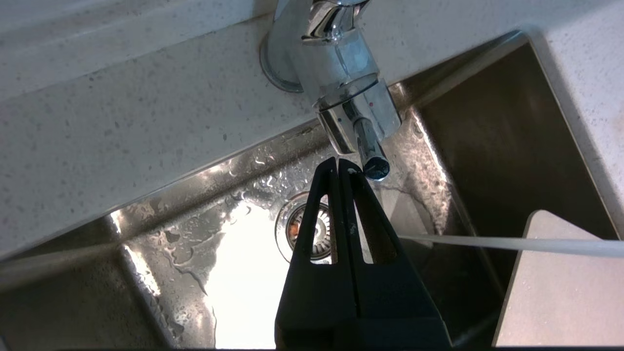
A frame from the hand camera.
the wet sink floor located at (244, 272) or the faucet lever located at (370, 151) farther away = The wet sink floor.
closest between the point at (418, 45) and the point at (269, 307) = The point at (418, 45).
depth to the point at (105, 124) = 0.22 m.
